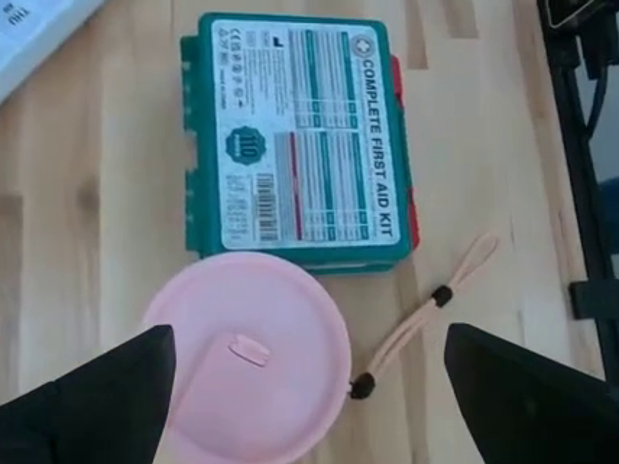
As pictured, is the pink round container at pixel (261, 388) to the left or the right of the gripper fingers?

left

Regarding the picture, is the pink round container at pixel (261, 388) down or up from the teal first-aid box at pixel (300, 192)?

down

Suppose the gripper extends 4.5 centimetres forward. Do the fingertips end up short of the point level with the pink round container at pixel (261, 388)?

yes

